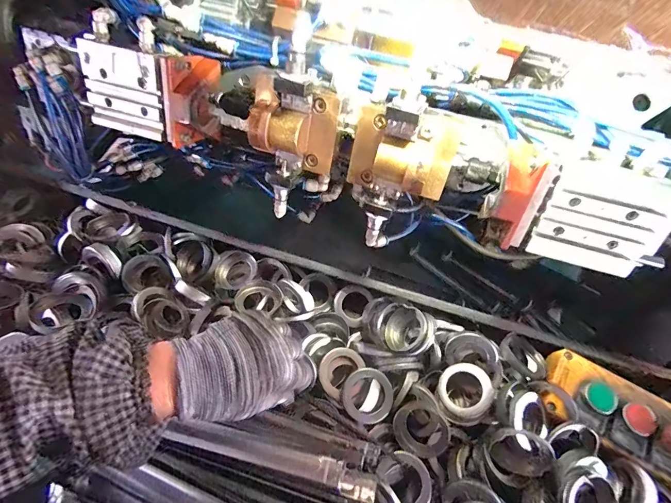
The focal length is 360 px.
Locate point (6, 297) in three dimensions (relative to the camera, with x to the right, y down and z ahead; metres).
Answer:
(-0.390, 0.054, 0.426)

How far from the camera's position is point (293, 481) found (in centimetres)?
31.7

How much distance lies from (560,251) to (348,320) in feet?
0.79

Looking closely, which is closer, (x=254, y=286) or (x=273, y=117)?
(x=273, y=117)

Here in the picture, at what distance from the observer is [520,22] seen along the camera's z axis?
0.706ft

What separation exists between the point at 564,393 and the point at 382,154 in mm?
303

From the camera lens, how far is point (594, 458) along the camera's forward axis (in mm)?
339

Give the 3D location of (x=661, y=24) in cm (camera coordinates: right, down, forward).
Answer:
(17.7, -12.3, 19.5)

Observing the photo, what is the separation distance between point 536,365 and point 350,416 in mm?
217

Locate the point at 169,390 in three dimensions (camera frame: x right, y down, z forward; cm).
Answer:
(-12.3, 10.3, 26.6)

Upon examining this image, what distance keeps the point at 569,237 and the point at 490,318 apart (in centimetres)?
12.9

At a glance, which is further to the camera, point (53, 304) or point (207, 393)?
point (53, 304)

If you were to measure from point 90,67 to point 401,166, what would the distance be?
13.06 inches

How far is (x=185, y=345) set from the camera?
287mm

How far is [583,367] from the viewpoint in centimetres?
37.6

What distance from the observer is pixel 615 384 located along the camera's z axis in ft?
1.19

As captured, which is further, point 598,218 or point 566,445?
point 566,445

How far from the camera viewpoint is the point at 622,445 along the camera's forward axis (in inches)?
13.77

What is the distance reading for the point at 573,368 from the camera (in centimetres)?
37.6

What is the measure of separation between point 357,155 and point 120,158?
36.8 centimetres

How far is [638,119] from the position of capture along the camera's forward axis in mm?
393

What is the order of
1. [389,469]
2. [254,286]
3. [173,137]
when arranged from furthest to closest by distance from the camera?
1. [254,286]
2. [173,137]
3. [389,469]

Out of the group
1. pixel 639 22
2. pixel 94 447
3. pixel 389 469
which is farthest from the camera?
pixel 389 469
